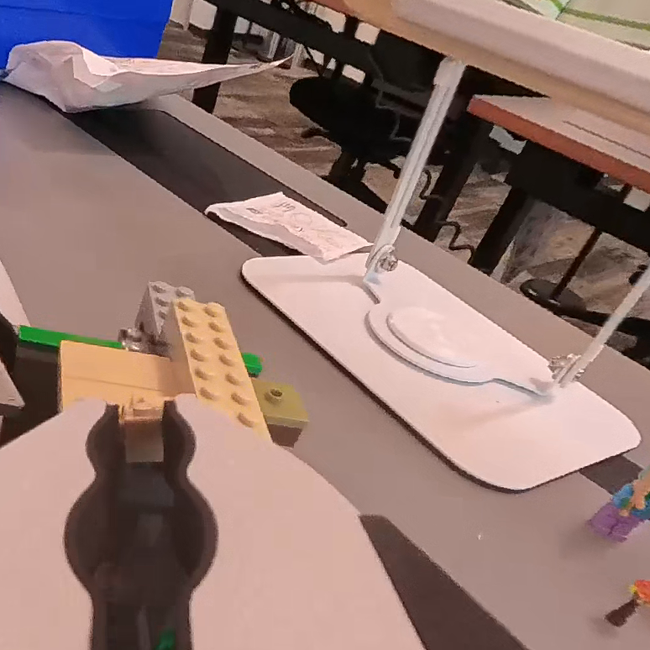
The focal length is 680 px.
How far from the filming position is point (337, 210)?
25.22 inches

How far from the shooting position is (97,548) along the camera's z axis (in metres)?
0.09

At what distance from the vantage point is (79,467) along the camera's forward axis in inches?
3.81

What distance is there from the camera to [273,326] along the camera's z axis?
417 mm

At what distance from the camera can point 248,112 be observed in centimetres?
399.2

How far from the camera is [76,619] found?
69 millimetres

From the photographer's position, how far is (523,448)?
393mm

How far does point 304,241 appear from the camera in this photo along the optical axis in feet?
1.71
